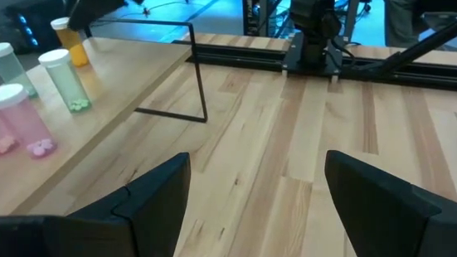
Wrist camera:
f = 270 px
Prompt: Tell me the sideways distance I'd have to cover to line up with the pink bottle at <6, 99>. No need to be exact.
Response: 7 inches to the left

